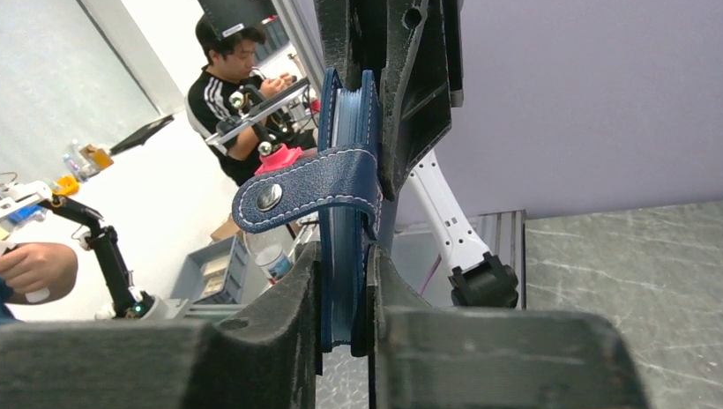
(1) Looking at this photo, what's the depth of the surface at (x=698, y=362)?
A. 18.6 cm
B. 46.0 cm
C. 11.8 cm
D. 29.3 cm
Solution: B.
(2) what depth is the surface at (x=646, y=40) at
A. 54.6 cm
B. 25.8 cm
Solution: A.
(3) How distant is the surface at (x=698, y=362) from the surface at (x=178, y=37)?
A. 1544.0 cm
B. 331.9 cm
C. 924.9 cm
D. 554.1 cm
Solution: B.
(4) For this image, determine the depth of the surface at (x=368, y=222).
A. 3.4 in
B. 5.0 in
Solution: B.
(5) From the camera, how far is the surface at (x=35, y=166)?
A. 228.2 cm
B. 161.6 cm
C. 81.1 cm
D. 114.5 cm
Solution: A.
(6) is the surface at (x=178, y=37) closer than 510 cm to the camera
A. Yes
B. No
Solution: A.
